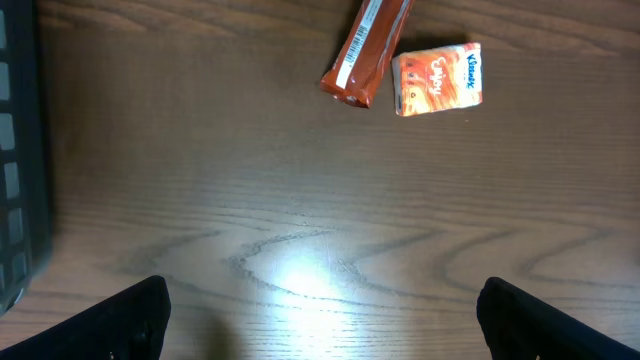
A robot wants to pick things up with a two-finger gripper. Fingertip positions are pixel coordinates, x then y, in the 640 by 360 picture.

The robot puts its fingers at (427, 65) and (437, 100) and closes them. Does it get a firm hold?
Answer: No

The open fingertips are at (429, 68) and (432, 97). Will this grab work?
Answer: No

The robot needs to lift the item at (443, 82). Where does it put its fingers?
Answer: [[426, 41], [435, 122]]

